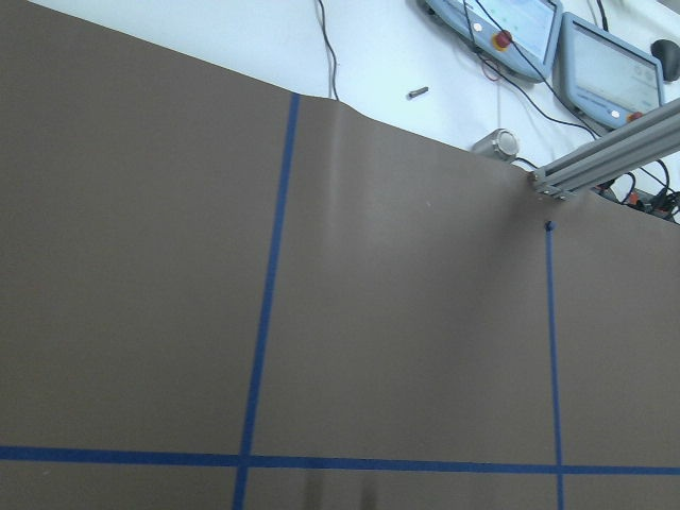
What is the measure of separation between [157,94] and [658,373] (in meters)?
0.783

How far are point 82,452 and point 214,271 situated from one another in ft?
0.621

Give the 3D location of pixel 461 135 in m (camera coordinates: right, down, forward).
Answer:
(0.203, -0.206, 0.830)

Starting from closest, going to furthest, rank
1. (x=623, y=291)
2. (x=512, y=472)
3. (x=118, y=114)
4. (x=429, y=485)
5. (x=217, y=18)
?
(x=118, y=114) < (x=429, y=485) < (x=512, y=472) < (x=217, y=18) < (x=623, y=291)

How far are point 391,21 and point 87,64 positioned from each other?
20.48 inches

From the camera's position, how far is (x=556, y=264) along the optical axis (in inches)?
27.57

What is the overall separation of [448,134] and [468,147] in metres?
0.041

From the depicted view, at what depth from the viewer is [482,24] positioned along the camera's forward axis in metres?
0.871

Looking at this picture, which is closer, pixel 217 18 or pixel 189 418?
pixel 189 418

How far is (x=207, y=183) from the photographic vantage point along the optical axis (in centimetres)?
50.7

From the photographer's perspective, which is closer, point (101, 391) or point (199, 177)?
point (101, 391)

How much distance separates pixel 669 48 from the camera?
114.7 centimetres

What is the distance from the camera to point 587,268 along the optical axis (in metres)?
0.727

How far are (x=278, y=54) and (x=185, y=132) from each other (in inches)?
10.60

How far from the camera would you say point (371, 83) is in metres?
0.774

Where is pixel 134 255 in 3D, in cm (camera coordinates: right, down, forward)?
(-19.1, -0.2, 45.9)

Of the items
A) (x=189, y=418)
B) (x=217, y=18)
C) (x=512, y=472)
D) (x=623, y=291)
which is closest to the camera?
(x=189, y=418)

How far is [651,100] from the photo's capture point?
3.468 ft

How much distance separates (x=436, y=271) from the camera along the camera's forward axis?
0.606 m

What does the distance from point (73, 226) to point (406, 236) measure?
0.355 meters

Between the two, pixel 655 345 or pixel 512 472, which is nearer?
pixel 512 472

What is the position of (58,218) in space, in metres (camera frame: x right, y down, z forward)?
(-0.250, -0.035, 0.439)

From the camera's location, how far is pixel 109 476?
1.339ft
